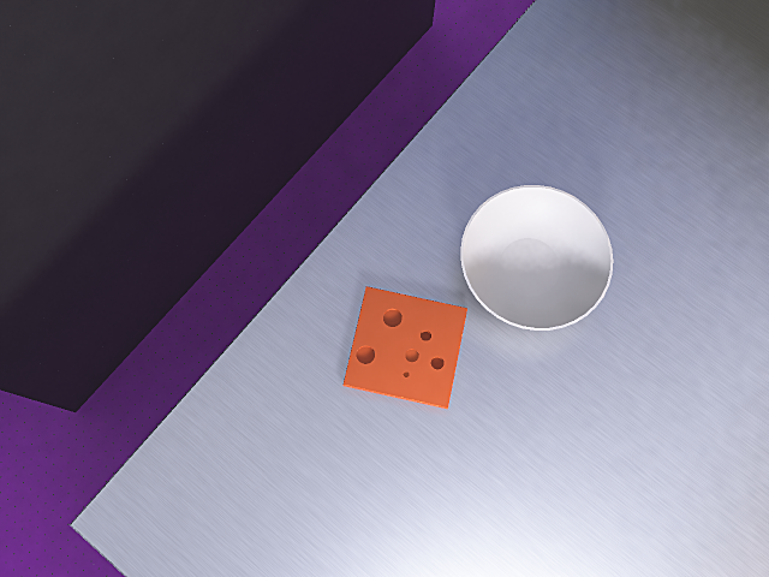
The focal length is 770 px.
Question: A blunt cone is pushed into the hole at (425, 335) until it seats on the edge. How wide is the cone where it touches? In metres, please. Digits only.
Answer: 0.014

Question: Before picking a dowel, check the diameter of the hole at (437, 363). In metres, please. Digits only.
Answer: 0.016

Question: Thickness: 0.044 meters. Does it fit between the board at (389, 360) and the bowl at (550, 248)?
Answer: no

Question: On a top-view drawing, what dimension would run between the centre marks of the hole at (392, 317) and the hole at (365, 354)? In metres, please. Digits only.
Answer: 0.057

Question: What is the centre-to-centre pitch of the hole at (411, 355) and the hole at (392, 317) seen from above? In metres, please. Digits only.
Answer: 0.053

